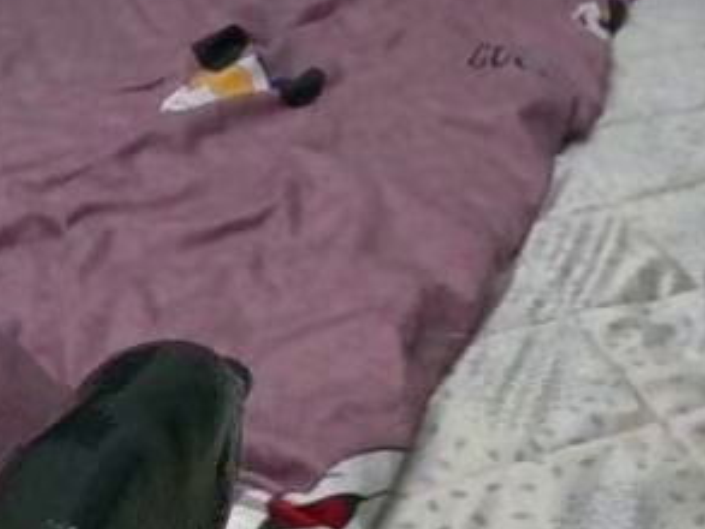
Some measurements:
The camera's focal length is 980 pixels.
Checking: how far is the surface at x=109, y=371 from my camera right now? -> That's 93 millimeters.
Depth comparison between the surface at x=13, y=409 and the surface at x=504, y=183: which is farther? -> The farther one is the surface at x=504, y=183.
Find the distance between the surface at x=326, y=448 and the camera. -> Somewhere near 456 millimeters.
Let me know the depth of the surface at x=407, y=474. -> Approximately 488 millimeters.
